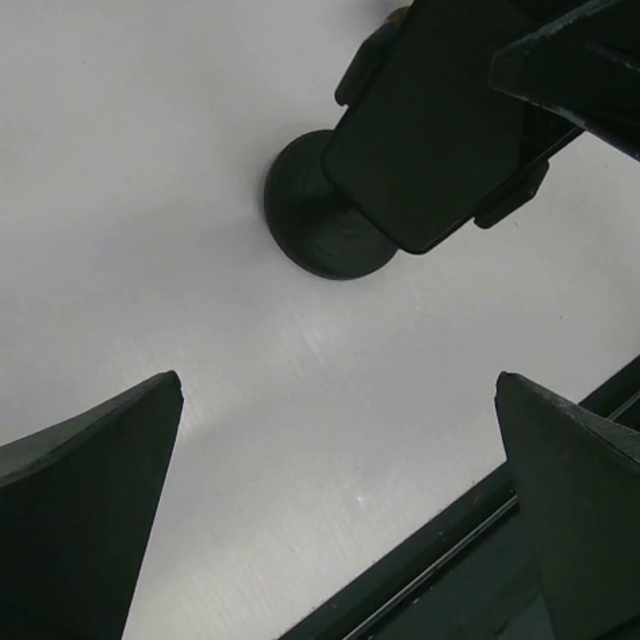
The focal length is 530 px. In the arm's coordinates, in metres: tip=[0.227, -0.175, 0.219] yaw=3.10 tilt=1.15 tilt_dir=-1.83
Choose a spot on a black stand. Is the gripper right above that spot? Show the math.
Black stand: pixel (320, 230)
Going straight down, the gripper lands at: (197, 415)
Error right in the image ≈ 0.072 m
Error up in the image ≈ 0.126 m
Image right, in the arm's axes = (cos(yaw), sin(yaw)) = (cos(3.10), sin(3.10)) = (-0.999, 0.042)
Image up, in the arm's axes = (-sin(yaw), cos(yaw)) = (-0.042, -0.999)
Move = error right · image right + error up · image up = 0.072 · (-0.999, 0.042) + 0.126 · (-0.042, -0.999) = (-0.077, -0.123) m
New position = tip + move = (0.227, -0.175) + (-0.077, -0.123) = (0.150, -0.298) m
Distance to move = √((-0.077)² + (-0.123)²) = 0.145 m
Lined up (within 0.02 m)? 0.145 ≥ 0.02, so no
